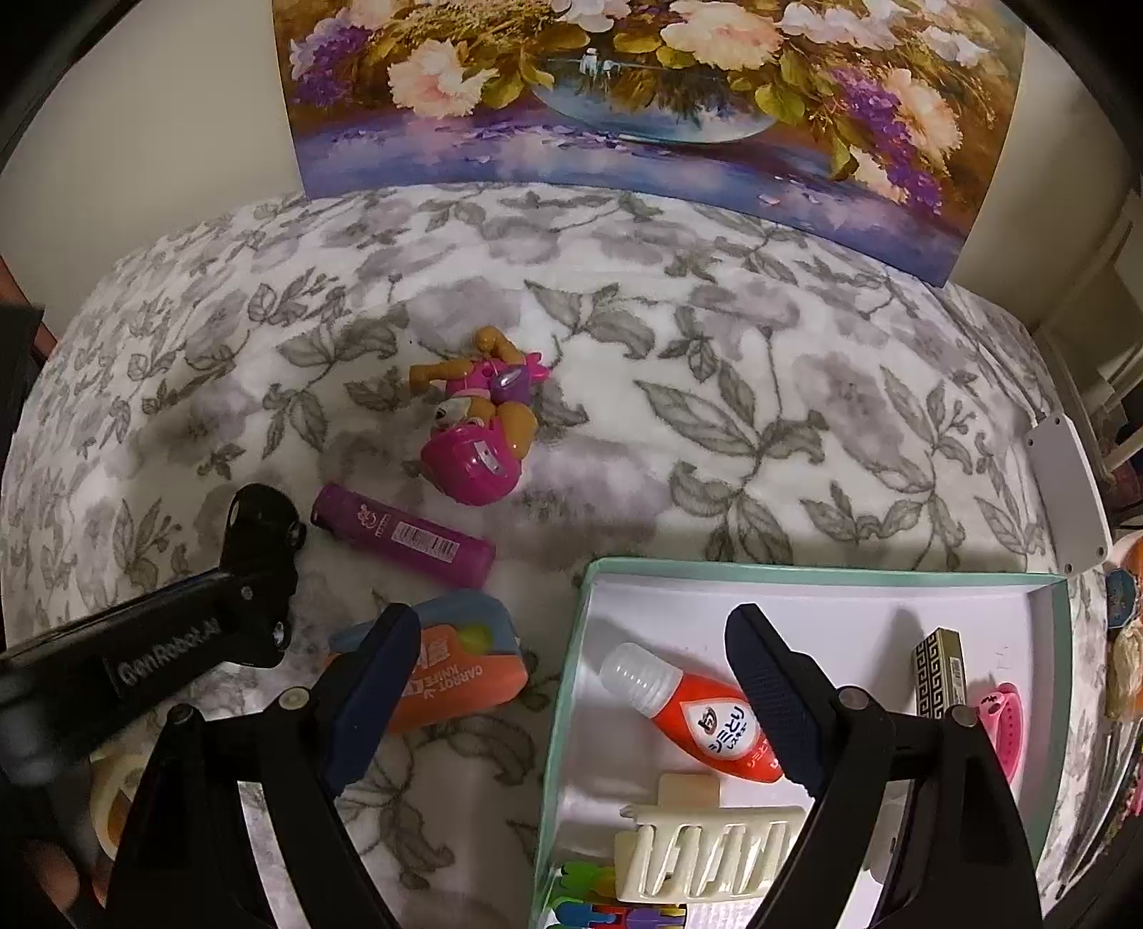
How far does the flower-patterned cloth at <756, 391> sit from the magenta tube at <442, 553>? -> 15.8cm.
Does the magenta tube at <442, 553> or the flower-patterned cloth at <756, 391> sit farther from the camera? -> The flower-patterned cloth.
